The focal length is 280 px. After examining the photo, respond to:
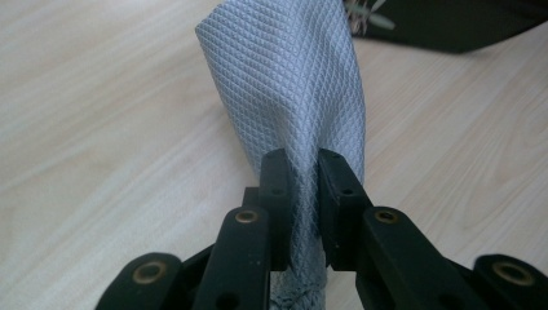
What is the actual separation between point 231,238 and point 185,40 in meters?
0.175

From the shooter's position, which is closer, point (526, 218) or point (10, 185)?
point (10, 185)

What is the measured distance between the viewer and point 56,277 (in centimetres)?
14.6

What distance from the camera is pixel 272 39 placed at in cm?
10.3

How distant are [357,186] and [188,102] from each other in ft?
0.450

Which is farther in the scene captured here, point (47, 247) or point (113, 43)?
point (113, 43)

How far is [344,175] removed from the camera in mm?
85

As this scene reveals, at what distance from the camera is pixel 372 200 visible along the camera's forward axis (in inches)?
6.85

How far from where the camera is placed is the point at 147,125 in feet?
0.574

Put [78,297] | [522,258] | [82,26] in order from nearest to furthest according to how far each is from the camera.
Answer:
1. [78,297]
2. [522,258]
3. [82,26]

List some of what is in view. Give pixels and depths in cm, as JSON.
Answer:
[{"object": "grey cloth", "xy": [291, 97], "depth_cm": 9.7}]

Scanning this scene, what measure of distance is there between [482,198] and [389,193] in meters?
0.063

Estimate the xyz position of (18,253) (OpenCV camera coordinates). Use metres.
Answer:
(-0.135, 0.052, 0.147)

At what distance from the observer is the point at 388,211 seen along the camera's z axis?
0.072 metres

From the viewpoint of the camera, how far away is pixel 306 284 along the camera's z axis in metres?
0.088

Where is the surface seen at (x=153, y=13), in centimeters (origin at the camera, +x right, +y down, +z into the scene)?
(-8.7, -10.2, 20.1)

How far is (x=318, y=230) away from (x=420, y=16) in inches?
6.65

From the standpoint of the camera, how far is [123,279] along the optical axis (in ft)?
0.179
